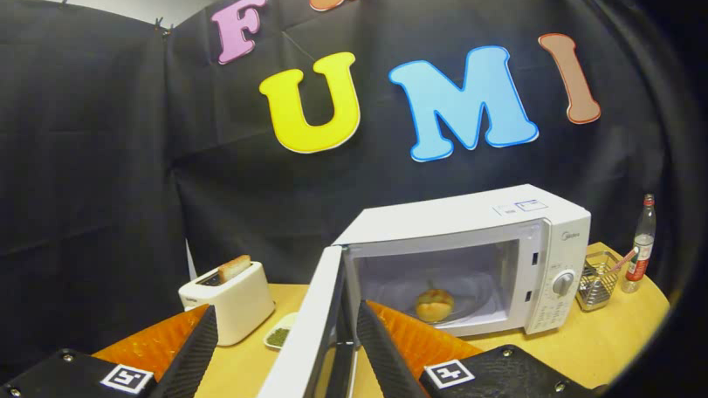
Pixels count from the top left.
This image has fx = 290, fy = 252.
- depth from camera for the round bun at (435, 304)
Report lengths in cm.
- 43.5 cm
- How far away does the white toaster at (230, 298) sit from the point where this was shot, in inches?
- 19.1 in
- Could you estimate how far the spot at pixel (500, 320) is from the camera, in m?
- 0.393 m
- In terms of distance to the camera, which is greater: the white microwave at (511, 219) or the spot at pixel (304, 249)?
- The spot at pixel (304, 249)
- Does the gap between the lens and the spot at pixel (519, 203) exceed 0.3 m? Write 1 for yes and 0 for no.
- 1
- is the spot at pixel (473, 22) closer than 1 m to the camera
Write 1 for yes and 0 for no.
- 1
